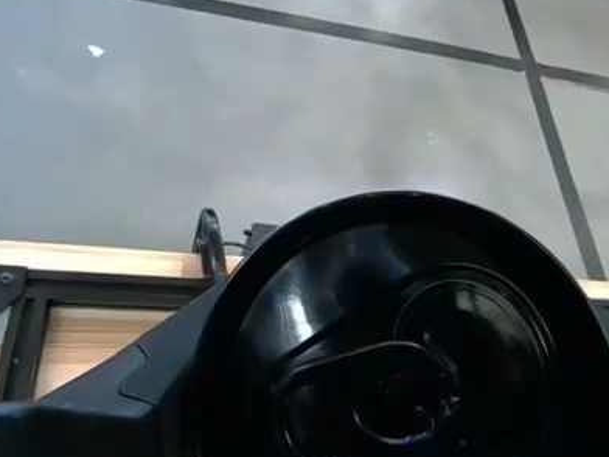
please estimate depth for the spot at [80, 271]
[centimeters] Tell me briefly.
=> Somewhere near 33 cm.
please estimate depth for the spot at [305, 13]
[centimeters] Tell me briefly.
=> Somewhere near 184 cm.
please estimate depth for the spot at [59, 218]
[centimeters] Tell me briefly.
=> Somewhere near 126 cm.
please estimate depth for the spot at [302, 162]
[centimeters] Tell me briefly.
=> Somewhere near 153 cm.
